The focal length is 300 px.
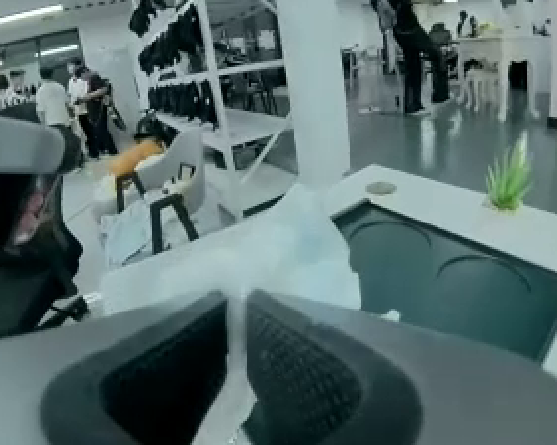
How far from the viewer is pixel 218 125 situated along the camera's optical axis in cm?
154.2

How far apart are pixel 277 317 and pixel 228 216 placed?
1825 mm

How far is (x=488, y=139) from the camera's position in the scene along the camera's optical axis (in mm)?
2056

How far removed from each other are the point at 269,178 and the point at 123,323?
7.117 feet

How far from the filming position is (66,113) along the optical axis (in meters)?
3.179

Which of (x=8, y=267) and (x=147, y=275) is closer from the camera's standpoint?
(x=147, y=275)

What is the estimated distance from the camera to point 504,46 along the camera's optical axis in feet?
6.371

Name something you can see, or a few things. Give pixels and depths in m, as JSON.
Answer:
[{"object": "box", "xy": [461, 285], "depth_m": 0.244}]

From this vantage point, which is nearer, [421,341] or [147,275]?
[421,341]

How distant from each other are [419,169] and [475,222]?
1.620 m

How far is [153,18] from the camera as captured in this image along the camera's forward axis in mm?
1891

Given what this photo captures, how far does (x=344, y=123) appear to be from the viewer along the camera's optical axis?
168.3 cm

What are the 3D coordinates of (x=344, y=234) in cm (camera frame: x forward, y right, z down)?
(33.2, 7.2, 1.4)

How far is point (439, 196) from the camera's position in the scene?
0.508m

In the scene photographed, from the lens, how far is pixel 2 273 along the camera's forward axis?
903 mm

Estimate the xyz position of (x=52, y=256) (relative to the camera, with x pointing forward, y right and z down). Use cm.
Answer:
(95.0, -83.2, 16.7)

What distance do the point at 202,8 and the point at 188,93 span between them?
533mm

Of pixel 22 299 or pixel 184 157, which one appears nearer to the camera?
pixel 22 299
